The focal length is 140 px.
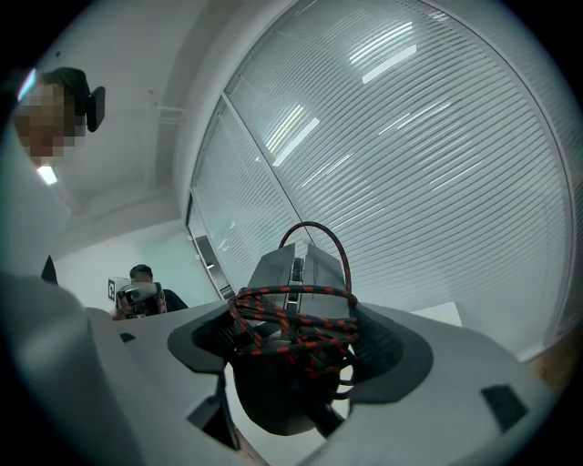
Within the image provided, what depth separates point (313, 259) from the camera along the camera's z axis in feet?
0.375

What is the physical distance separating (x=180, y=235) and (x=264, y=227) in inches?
85.26

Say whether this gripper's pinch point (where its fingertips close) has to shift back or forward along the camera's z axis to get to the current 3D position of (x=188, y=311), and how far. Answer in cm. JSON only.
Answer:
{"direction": "back", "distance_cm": 4.0}

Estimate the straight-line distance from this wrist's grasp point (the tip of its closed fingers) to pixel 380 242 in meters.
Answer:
0.499

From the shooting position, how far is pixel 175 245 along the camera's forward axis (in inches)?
76.43

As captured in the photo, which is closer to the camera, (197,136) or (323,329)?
(323,329)

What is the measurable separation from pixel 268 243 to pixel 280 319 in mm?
793

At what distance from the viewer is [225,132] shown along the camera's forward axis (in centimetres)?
84.9

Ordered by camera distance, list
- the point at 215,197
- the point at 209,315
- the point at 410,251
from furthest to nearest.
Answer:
the point at 215,197
the point at 410,251
the point at 209,315

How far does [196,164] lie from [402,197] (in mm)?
1738

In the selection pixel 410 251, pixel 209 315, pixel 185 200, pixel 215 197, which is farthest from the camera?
pixel 185 200

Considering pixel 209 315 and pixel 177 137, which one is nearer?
pixel 209 315

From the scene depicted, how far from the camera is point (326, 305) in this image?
0.090 meters

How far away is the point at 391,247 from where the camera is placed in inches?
17.63

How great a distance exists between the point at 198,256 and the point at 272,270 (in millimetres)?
2606

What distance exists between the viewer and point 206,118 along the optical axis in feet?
2.974

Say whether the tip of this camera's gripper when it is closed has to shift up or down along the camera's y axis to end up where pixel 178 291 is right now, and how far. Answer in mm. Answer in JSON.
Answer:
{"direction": "down", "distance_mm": 915}

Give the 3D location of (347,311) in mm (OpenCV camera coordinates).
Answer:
(41, 59, 89)

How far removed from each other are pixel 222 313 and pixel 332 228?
21.55 inches

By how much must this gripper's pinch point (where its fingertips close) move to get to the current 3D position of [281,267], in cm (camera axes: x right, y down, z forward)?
(-0.2, -2.3, 0.7)

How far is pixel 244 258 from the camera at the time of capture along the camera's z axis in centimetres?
109.2

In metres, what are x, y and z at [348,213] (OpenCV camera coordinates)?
(0.222, -0.073, 0.517)

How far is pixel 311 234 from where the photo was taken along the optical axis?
63.6 centimetres

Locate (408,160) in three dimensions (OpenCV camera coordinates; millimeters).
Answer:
(382, -234, 341)

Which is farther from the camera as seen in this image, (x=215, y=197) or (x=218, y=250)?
(x=218, y=250)

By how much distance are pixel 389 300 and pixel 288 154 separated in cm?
80.9

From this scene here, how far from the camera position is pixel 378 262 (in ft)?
1.606
